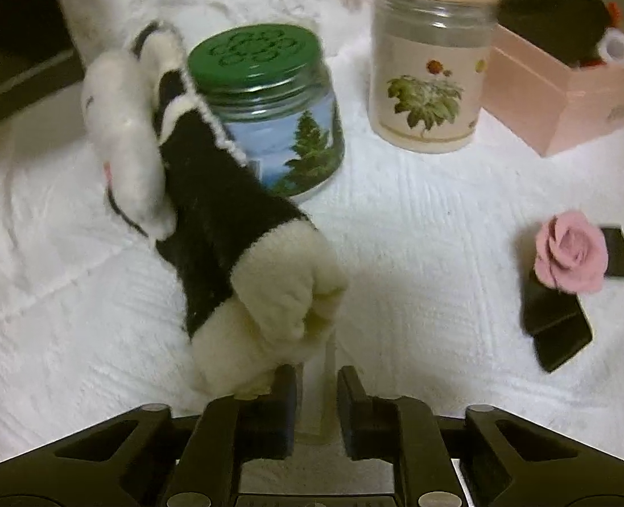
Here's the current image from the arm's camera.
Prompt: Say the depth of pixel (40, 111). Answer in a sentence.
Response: The camera is 218 millimetres from pixel (40, 111).

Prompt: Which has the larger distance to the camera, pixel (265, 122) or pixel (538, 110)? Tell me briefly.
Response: Pixel (538, 110), by depth.

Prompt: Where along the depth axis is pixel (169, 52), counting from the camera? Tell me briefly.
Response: 185 millimetres or so.

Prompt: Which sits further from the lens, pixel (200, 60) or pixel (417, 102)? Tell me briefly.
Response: Pixel (417, 102), I'd say.

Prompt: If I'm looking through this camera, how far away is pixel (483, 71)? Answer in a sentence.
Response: Its depth is about 216 millimetres.

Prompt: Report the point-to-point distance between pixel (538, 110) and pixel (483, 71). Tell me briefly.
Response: Estimated: 55 millimetres.

